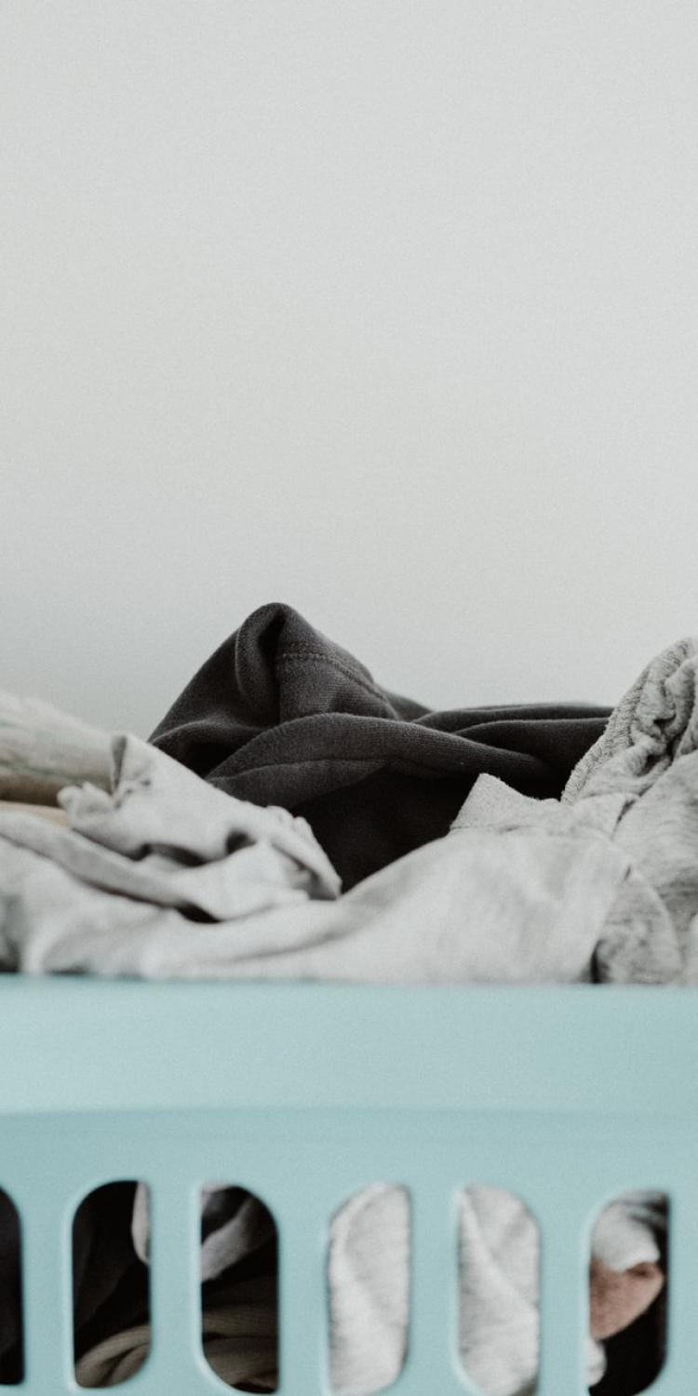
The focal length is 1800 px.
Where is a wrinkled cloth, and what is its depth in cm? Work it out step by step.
Pixel: (355, 742)
Opposite edges: (170, 708), (564, 779)
Size in pixels = sqrt((564 - 170)^2 + (779 - 708)^2) = 400 px
Physical size ≈ 25.0 cm
Depth = focal length * physical size / size in pixels = 1800 * 25.0 / 400 = 112.5 cm
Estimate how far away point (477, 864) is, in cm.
83.1
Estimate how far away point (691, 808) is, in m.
0.920
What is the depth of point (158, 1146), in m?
0.776
